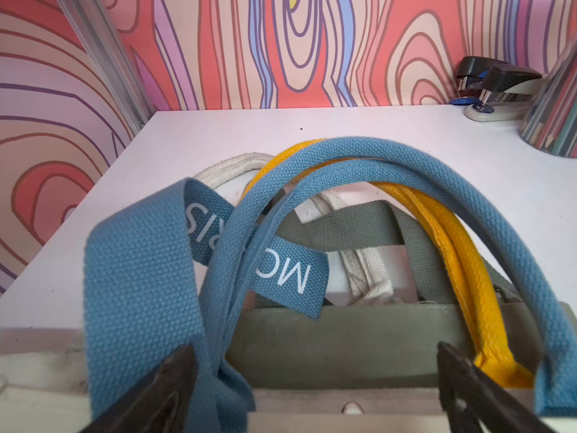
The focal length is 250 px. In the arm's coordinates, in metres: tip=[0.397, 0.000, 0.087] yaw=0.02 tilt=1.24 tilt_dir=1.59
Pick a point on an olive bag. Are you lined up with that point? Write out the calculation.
Olive bag: at (340, 346)
Going straight down, the gripper lands at: (314, 388)
Error right in the image ≈ 0.014 m
Error up in the image ≈ 0.019 m
Image right, in the arm's axes = (cos(yaw), sin(yaw)) = (cos(0.02), sin(0.02)) = (1.000, 0.020)
Image up, in the arm's axes = (-sin(yaw), cos(yaw)) = (-0.020, 1.000)
Move = error right × image right + error up × image up = 0.014 × (1.000, 0.020) + 0.019 × (-0.020, 1.000) = (0.014, 0.019) m
Goal = tip + move = (0.397, 0.000) + (0.014, 0.019) = (0.411, 0.019) m
Length of the move = √(0.014² + 0.019²) = 0.024 m
Lined up (within 0.02 m)? 0.024 ≥ 0.02, so no
